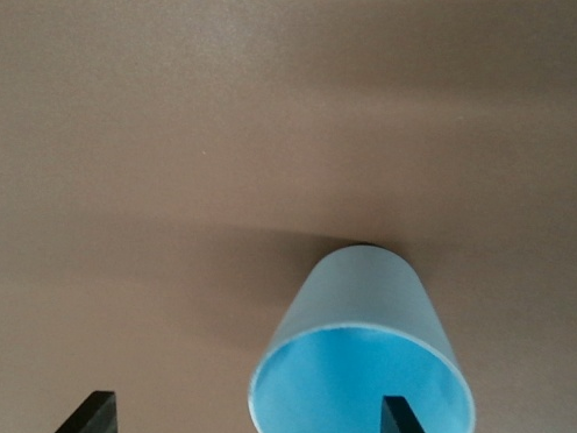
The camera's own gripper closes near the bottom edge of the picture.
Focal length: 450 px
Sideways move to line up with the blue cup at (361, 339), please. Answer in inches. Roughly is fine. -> Right 2 in.
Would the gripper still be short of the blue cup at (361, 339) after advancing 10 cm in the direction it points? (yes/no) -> No.
